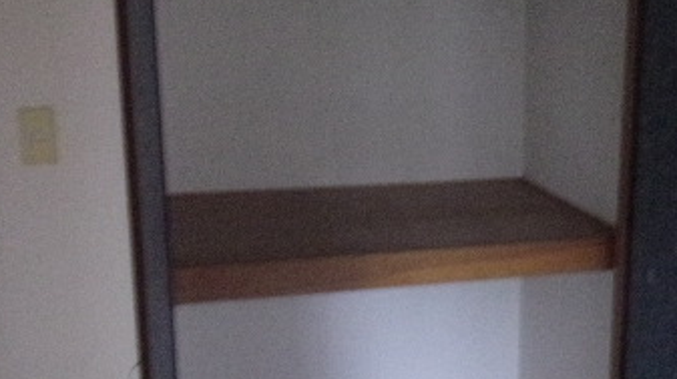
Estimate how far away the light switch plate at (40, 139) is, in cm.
214.8
